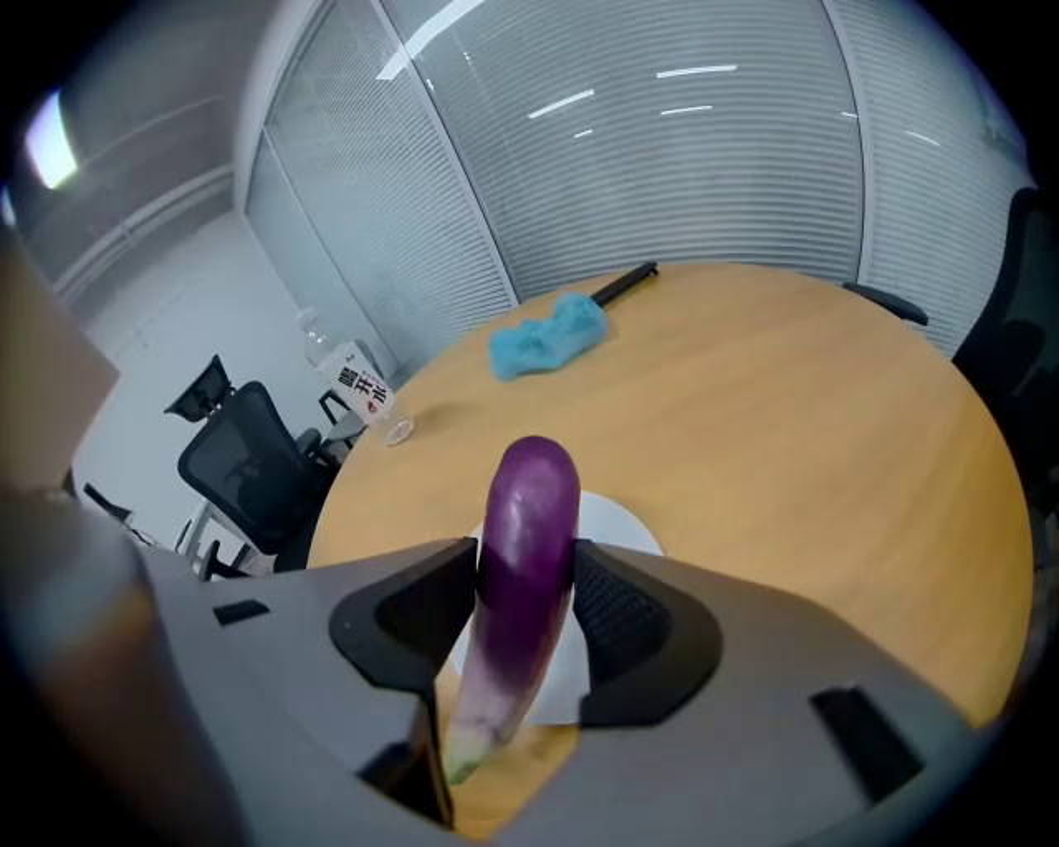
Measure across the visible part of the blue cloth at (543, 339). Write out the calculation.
True size: about 19.1 cm
Edge pixels: (492, 368), (599, 309)
Apparent size = sqrt((599 - 492)^2 + (368 - 309)^2) = 122 px
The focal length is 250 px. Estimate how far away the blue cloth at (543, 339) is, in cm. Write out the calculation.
Distance = focal length * true size / apparent size = 250 * 19.1 / 122 = 39.1 cm
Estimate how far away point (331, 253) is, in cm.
108.9
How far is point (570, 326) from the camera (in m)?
0.36
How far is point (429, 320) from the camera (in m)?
1.17
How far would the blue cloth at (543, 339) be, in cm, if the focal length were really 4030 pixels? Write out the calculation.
Distance = focal length * true size / apparent size = 4030 * 19.1 / 122 = 630.9 cm
